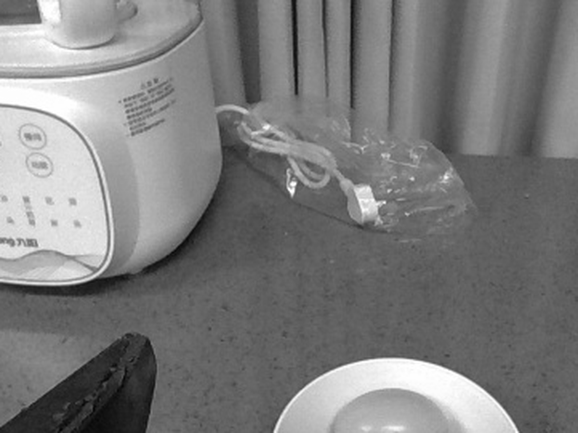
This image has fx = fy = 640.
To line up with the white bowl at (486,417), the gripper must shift right.
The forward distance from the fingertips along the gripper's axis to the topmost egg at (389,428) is 13.8 centimetres.
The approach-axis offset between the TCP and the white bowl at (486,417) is 14.7 centimetres.
